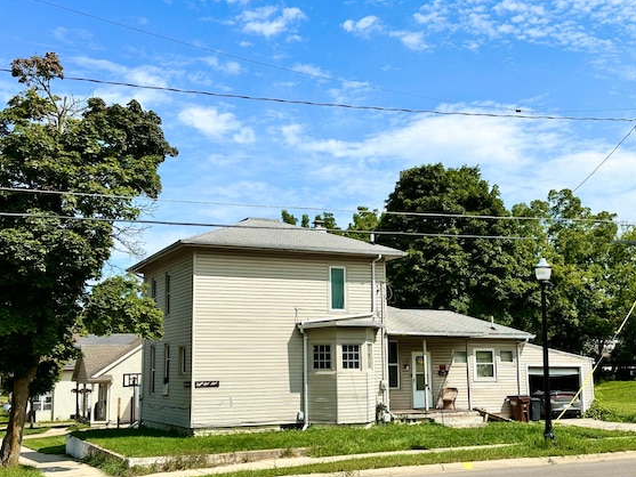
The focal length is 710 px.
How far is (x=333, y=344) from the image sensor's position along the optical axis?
23717 mm

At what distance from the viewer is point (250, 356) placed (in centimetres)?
2369

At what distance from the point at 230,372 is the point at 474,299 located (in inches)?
947

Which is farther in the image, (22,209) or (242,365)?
(242,365)

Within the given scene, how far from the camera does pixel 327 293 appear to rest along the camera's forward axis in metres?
25.3

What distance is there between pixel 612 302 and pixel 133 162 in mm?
46444

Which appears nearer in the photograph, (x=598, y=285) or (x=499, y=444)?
(x=499, y=444)

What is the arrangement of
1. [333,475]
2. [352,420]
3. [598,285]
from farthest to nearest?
[598,285] > [352,420] > [333,475]

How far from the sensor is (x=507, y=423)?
2477 cm

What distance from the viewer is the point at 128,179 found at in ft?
60.8

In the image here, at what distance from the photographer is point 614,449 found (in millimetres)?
18370

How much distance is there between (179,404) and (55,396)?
28.3 meters

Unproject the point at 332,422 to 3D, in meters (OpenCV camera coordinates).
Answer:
(0.49, 6.06, 23.24)

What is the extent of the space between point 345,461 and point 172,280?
450 inches

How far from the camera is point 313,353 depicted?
2447 centimetres

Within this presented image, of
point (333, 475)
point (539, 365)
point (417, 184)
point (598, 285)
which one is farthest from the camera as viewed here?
point (598, 285)

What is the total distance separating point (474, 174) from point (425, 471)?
120 ft

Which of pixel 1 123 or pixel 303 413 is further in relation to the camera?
pixel 303 413

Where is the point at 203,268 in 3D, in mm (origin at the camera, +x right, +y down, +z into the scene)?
(-3773, 1003, 23507)

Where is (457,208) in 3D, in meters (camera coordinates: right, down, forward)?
(8.58, -1.86, 43.58)

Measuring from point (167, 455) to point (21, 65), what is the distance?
35.1 feet

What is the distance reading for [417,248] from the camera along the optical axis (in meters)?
44.3

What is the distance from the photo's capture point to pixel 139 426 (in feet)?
90.5
